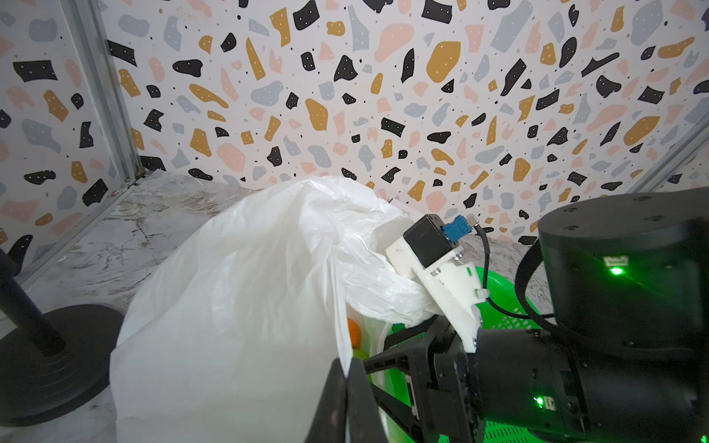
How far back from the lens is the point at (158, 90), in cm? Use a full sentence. From where the picture was taken, the point at (158, 90) is about 45.9 cm away.
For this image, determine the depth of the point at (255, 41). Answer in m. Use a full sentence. Relative to the camera, the point at (255, 41) sits at a depth of 0.424 m.
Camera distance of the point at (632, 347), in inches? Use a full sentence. The camera is separated from the point at (632, 347) by 4.5 in.
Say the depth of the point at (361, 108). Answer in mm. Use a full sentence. Along the camera's viewing axis, the point at (361, 108) is 502 mm out.
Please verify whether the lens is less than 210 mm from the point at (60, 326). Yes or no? No
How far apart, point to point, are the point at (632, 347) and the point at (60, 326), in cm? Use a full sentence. The 3D distance between the point at (632, 347) and the point at (60, 326) comes to 48.5 cm.
